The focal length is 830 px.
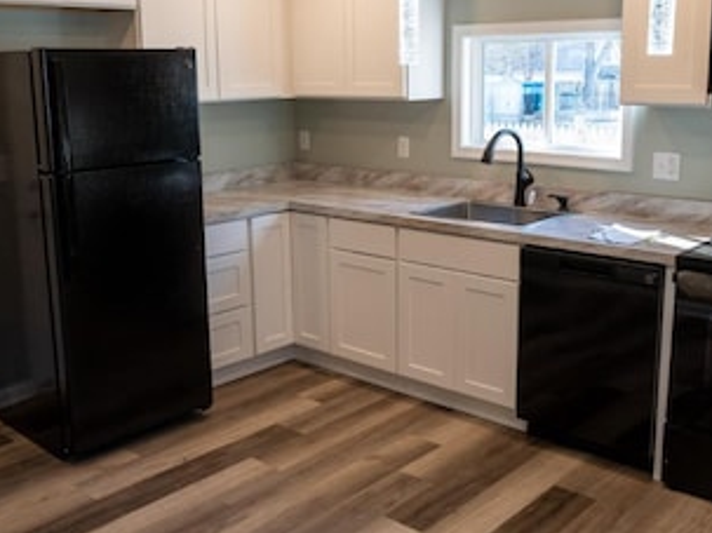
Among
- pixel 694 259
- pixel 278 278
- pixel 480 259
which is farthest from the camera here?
pixel 278 278

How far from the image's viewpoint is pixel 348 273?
13.7 feet

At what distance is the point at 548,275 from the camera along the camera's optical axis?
3.35m

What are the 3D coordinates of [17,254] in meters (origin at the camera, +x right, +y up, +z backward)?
(-1.43, 0.05, -3.57)

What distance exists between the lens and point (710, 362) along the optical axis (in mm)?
2961

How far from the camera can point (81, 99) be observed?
3.25m

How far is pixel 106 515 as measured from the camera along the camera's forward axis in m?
3.09

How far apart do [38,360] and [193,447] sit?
751 mm

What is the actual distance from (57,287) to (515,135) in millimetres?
2189

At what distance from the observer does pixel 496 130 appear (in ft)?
14.1

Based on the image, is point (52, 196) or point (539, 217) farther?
point (539, 217)

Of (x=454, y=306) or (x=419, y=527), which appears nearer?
(x=419, y=527)

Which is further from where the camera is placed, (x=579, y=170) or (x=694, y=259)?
(x=579, y=170)

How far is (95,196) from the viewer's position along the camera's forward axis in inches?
132

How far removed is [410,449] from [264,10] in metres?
2.47

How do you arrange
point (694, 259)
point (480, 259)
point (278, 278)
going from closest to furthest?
point (694, 259) → point (480, 259) → point (278, 278)

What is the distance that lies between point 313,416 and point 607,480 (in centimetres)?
136

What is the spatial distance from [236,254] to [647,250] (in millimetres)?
2005

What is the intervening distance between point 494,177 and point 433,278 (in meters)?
0.78

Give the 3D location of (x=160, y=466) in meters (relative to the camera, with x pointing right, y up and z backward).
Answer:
(-0.79, -0.81, -3.47)

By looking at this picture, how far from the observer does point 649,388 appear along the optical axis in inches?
124

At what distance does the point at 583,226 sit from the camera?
3.52m

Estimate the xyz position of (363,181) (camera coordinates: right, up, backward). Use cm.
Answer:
(4, 50, -486)
